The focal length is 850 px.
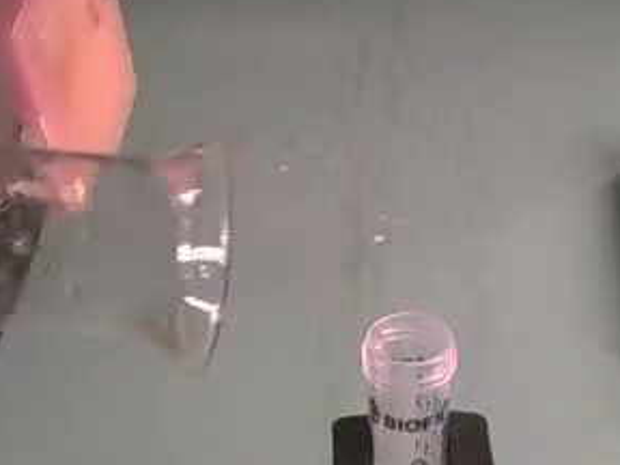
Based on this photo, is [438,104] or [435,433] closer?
[435,433]

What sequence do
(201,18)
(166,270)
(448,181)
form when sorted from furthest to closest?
(201,18) > (448,181) > (166,270)

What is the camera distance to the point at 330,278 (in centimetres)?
85.9

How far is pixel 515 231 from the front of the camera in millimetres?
882

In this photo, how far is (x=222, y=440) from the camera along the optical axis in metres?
0.783

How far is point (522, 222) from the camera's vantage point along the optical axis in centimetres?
88.8

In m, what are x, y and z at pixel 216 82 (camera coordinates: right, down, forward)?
(-0.108, -0.176, 0.988)

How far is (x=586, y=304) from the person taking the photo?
83.9 cm

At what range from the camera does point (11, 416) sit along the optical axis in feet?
2.626

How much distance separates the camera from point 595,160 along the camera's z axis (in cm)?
92.6

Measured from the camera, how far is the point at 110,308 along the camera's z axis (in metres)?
0.151

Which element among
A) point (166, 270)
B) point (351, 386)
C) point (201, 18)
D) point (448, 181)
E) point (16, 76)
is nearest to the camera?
point (166, 270)

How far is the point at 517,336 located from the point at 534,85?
32.4 cm

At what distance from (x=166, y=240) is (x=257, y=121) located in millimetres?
824

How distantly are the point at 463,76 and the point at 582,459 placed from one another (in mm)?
452

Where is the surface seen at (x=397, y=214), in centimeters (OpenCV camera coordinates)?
(9.3, -2.0, 89.5)

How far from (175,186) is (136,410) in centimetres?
68.5

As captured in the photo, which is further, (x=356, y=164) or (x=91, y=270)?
(x=356, y=164)

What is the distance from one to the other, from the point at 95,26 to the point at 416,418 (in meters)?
0.282

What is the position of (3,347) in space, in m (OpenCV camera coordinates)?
(-0.287, 0.106, 0.834)

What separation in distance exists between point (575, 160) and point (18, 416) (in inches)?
24.47

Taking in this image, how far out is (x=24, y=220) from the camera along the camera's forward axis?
0.500 feet

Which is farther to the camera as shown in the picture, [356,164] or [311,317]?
[356,164]
